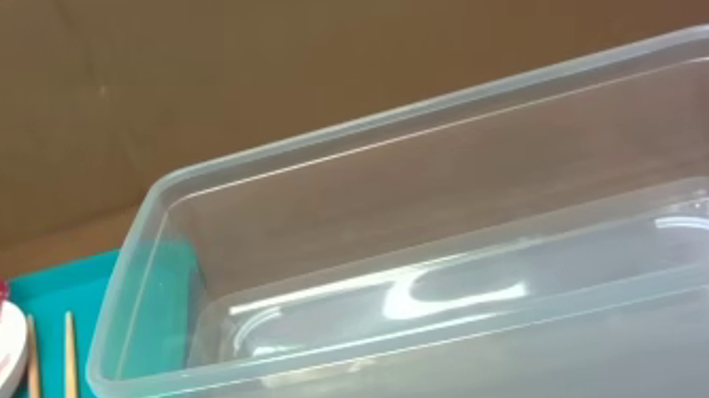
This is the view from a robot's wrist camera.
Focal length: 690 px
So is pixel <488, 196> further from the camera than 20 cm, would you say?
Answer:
yes
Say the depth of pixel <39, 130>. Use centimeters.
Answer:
58.1
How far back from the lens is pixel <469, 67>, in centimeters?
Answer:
61.2
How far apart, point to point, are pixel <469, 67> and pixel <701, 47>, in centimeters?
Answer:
24.3
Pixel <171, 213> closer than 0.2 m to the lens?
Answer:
no
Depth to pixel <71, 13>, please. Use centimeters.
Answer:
53.8
